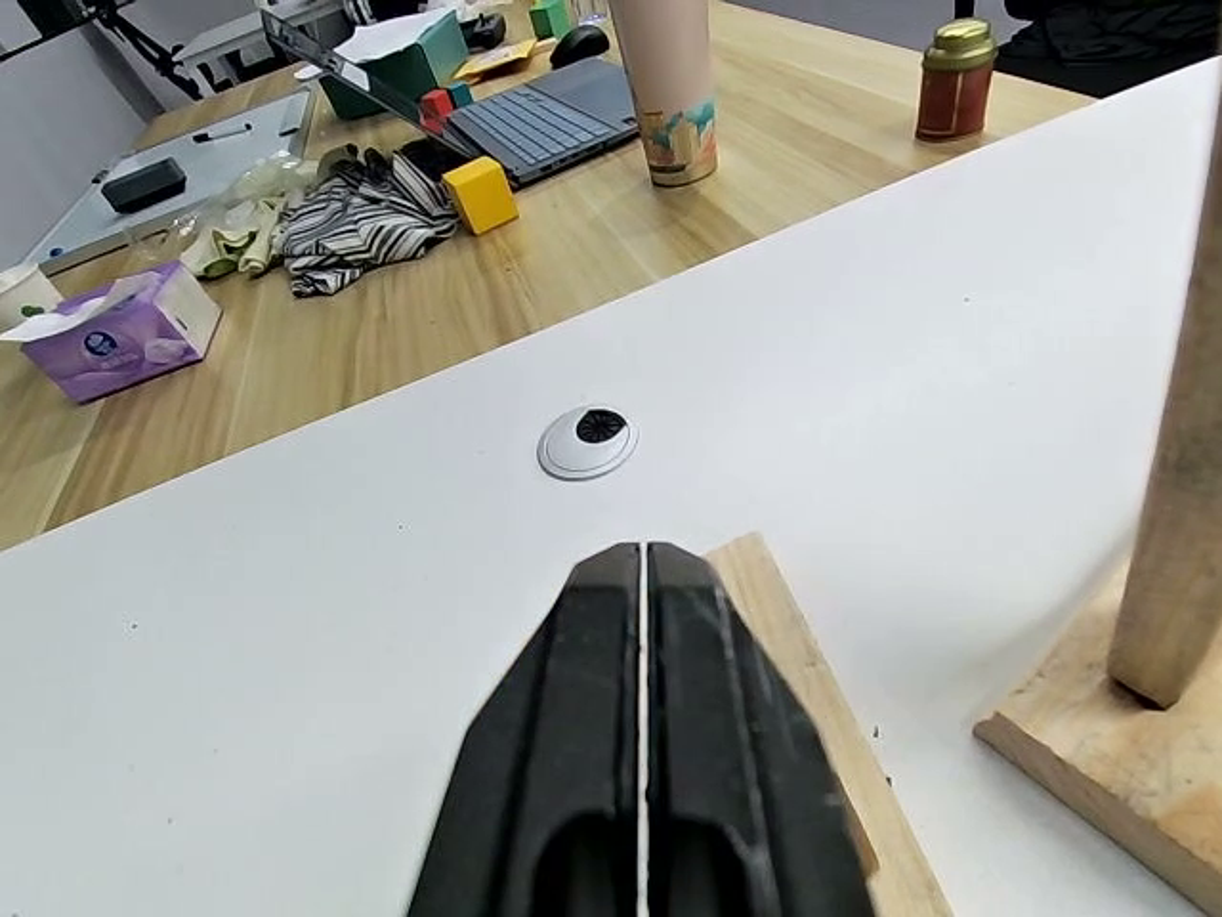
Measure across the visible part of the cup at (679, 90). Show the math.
Physical size ≈ 6.4 cm
Edges: (632, 94), (711, 89)
Apparent size = √((711 - 632)² + (94 - 89)²) = 79 px
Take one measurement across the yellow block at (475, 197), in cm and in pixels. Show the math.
Physical size ≈ 5.2 cm
Edges: (457, 206), (507, 183)
Apparent size = √((507 - 457)² + (206 - 183)²) = 55 px
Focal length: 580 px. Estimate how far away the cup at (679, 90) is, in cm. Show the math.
Depth = focal length × physical size / apparent size = 580 × 6.4 / 79 = 47.0 cm
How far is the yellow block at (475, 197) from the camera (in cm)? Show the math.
Depth = focal length × physical size / apparent size = 580 × 5.2 / 55 = 54.8 cm
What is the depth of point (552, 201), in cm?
56.0
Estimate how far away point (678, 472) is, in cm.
30.6
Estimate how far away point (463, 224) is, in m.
0.57
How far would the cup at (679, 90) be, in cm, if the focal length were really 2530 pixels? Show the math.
Depth = focal length × physical size / apparent size = 2530 × 6.4 / 79 = 205.0 cm
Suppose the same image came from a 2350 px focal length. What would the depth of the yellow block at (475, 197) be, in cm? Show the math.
Depth = focal length × physical size / apparent size = 2350 × 5.2 / 55 = 222.2 cm
